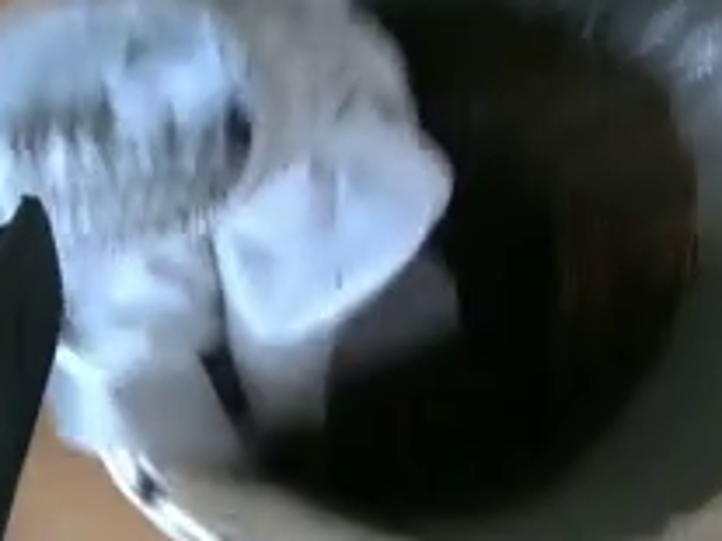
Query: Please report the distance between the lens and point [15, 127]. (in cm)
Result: 35.3 cm.
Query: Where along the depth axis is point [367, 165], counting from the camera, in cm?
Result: 33.7 cm.
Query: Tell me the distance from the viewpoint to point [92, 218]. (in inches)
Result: 13.2 in.
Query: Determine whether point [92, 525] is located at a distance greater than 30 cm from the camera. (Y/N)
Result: Y.
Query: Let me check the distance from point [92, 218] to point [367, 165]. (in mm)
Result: 81 mm.
